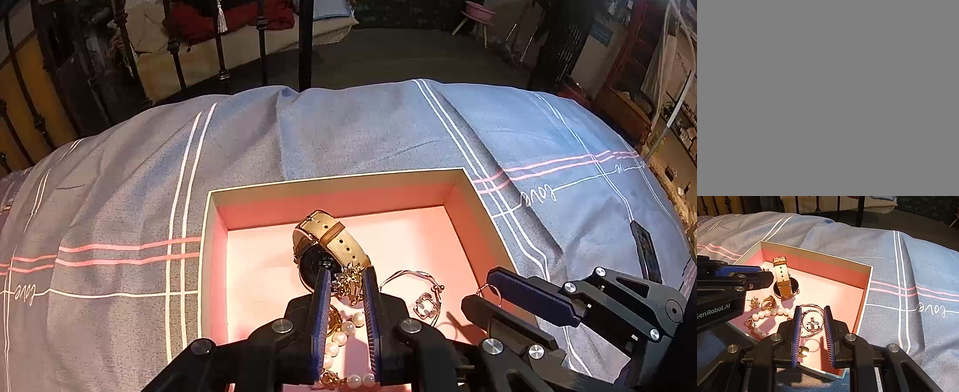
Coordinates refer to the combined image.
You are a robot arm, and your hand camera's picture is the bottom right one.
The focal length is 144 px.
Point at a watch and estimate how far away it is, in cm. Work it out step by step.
Pixel: (784, 281)
Opposite edges: (778, 257), (786, 299)
Span in pixels = sqrt((786 - 778)^2 + (299 - 257)^2) = 43 px
Real span ≈ 5.8 cm
Distance = focal length * real span / span in pixels = 144 * 5.8 / 43 = 19.4 cm
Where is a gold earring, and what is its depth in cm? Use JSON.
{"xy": [754, 302], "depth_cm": 20.1}
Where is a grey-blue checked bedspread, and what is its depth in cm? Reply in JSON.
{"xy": [928, 267], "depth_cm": 23.1}
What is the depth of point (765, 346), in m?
0.067
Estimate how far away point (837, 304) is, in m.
0.202
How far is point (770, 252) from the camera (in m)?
0.255
